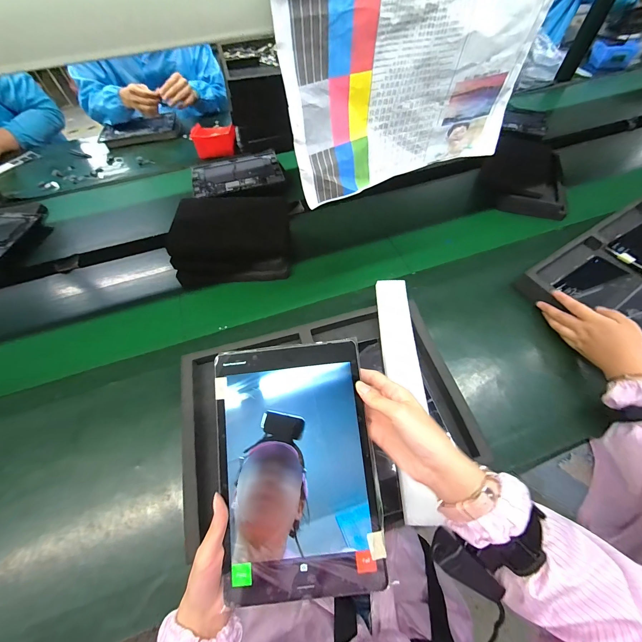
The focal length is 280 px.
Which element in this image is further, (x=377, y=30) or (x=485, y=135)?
(x=485, y=135)

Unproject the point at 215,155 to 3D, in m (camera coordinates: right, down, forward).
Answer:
(-0.344, -0.539, 0.920)

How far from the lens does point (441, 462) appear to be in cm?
25.3

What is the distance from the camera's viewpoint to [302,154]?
0.315 metres

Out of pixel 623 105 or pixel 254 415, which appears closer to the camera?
pixel 254 415

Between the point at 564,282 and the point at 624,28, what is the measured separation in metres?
2.101

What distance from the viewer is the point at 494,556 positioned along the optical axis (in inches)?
9.61

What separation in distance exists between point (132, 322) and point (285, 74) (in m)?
0.556

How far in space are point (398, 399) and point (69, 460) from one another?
523mm

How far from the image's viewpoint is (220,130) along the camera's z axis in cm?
93.5

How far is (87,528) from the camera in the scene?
392 millimetres

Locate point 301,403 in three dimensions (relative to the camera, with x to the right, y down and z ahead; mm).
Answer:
(-22, 94, 319)

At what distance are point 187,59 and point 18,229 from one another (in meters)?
0.850

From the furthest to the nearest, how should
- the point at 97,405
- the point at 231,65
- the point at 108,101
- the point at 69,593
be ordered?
1. the point at 108,101
2. the point at 231,65
3. the point at 97,405
4. the point at 69,593

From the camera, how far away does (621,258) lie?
24.36 inches

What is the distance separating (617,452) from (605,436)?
30mm

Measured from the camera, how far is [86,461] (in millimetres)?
447

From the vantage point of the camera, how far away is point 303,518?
29.2 cm

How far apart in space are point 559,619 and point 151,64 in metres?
1.600

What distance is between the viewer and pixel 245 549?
28.4cm

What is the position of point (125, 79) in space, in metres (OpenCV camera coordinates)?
(-0.713, -0.881, 1.029)

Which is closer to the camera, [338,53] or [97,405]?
[338,53]

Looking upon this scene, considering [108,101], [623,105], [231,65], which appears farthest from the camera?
[623,105]
